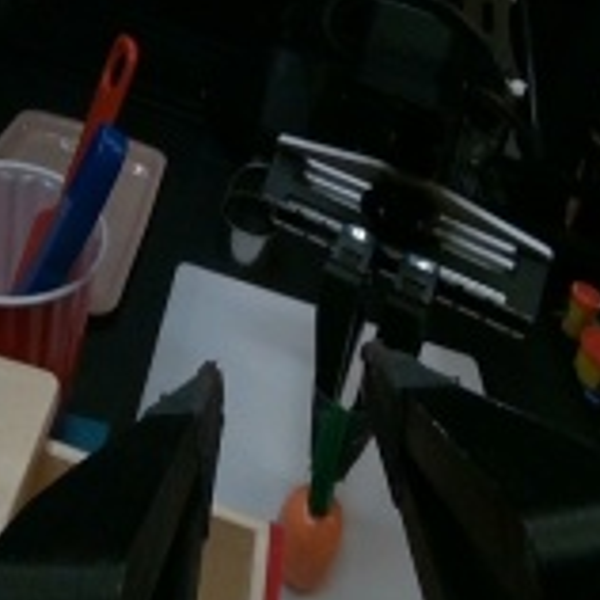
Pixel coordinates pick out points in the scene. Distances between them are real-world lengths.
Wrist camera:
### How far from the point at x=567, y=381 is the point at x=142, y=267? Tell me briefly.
The point at x=142, y=267 and the point at x=567, y=381 are 40.6cm apart.

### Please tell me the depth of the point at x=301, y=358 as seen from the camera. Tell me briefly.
The camera is separated from the point at x=301, y=358 by 48.8cm.

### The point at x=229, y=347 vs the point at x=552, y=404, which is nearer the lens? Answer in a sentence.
Of the point at x=552, y=404 and the point at x=229, y=347, the one nearer the lens is the point at x=229, y=347.

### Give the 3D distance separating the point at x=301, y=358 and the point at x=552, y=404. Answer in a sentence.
The 3D distance between the point at x=301, y=358 and the point at x=552, y=404 comes to 24.0cm.

